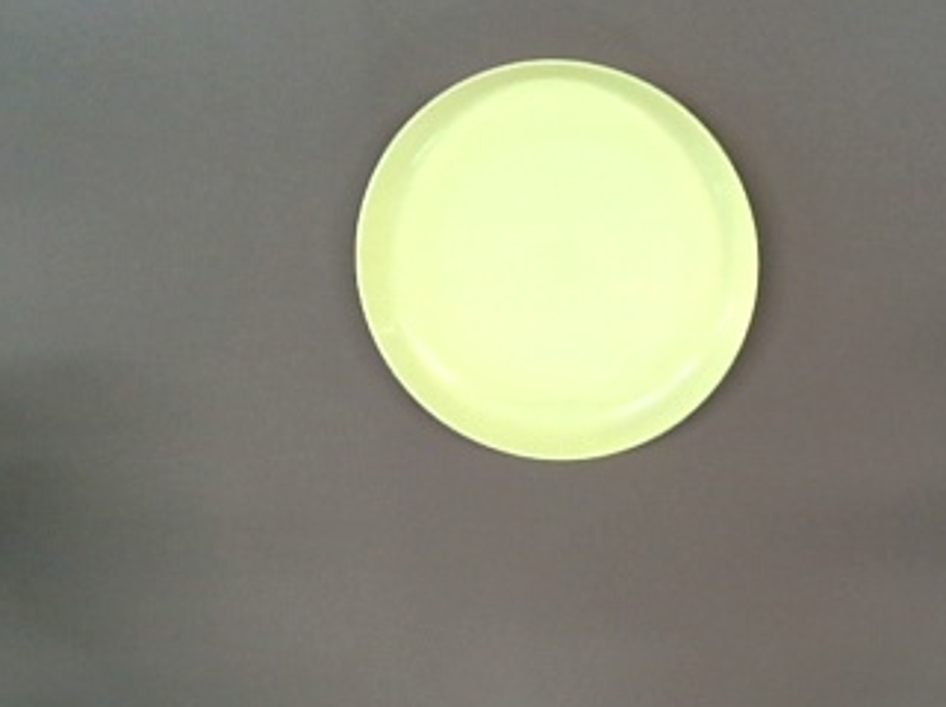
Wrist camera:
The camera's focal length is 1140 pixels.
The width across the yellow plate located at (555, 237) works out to 7 inches.
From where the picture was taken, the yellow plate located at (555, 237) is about 21 inches away.
